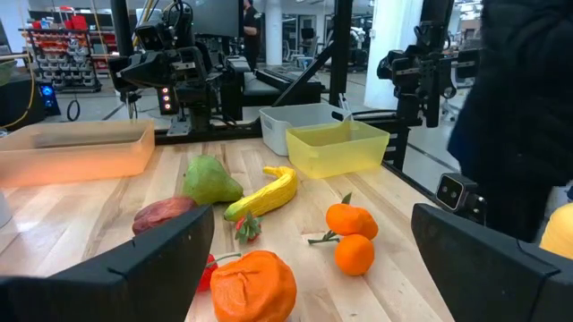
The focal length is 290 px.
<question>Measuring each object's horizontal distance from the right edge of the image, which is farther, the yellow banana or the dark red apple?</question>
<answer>the dark red apple</answer>
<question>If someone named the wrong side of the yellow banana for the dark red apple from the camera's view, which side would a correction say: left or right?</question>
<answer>left</answer>
